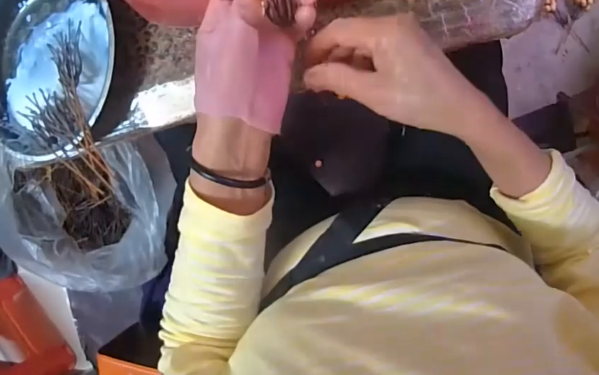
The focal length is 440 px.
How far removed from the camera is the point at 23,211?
761 millimetres

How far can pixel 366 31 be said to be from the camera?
28.9 centimetres

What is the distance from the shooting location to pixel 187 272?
330 millimetres

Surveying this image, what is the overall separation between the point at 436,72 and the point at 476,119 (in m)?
0.046

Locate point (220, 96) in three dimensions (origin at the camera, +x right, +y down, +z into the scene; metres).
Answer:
(-0.051, -0.058, 0.274)

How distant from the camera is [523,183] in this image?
1.018 ft

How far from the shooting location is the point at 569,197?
1.006ft

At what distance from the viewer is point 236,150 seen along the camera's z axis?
0.295 meters

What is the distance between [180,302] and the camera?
0.333 metres

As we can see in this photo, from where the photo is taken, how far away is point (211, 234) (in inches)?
12.22

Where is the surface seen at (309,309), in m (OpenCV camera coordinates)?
(0.007, 0.085, 0.297)

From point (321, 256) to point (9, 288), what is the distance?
1.002 metres

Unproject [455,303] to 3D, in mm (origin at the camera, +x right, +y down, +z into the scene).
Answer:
(98, 75, 258)

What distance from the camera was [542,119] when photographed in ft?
2.633
